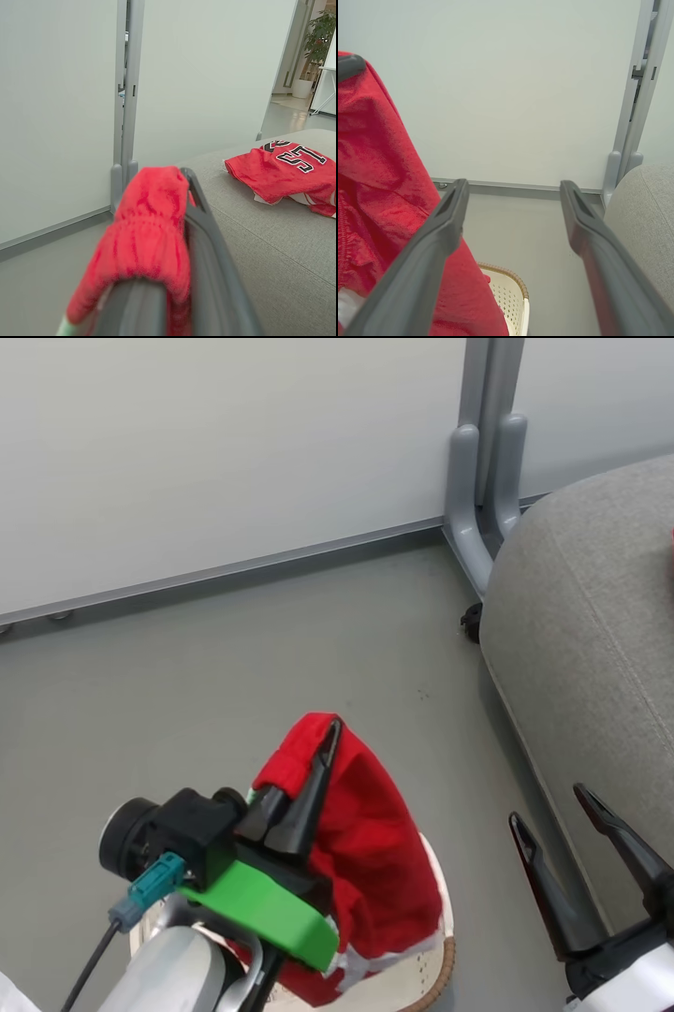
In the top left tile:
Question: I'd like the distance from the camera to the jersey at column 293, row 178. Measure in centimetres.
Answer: 43.4 centimetres

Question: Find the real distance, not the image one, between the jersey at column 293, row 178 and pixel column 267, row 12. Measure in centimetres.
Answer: 92.2 centimetres

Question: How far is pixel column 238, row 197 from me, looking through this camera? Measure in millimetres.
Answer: 489 millimetres

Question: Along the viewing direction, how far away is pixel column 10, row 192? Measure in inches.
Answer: 23.9 inches

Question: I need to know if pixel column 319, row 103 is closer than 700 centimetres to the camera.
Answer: Yes

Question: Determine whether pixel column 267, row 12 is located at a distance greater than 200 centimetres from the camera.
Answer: No

